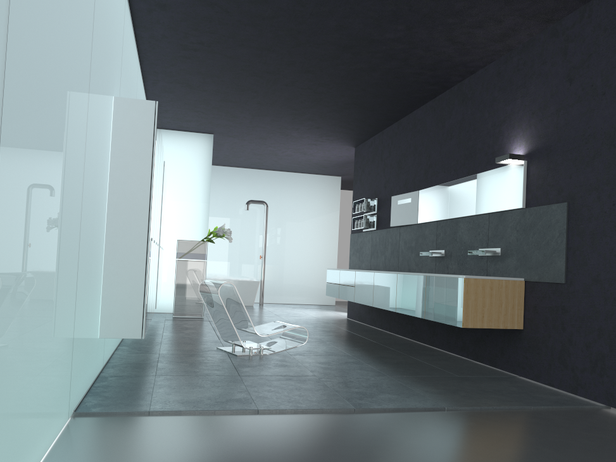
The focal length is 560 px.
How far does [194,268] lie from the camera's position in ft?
35.6

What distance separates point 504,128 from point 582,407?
132 inches

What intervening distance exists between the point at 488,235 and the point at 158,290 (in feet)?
17.0

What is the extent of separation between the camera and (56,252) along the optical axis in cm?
309

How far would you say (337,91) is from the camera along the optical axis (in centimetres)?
862

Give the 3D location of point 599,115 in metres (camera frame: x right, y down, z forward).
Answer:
(2.71, -1.07, 5.22)

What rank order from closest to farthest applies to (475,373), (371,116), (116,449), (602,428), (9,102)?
(9,102) → (116,449) → (602,428) → (475,373) → (371,116)

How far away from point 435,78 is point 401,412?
506cm

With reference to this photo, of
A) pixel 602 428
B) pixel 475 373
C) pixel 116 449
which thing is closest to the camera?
pixel 116 449

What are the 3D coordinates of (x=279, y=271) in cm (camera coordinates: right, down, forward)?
(-81, 114, 1592)

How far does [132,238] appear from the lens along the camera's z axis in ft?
17.0

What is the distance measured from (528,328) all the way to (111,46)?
4988mm

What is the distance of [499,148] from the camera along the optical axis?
22.4 ft

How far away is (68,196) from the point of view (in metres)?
3.33

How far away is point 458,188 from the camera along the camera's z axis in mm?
7687

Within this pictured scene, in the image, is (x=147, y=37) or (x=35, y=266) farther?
(x=147, y=37)

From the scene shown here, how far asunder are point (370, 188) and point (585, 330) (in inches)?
258

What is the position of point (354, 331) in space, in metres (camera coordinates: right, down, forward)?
(0.82, 1.77, 9.82)

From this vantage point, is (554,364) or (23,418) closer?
(23,418)

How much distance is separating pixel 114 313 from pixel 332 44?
13.2ft

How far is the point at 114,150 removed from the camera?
5182 mm

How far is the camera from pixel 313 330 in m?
9.62
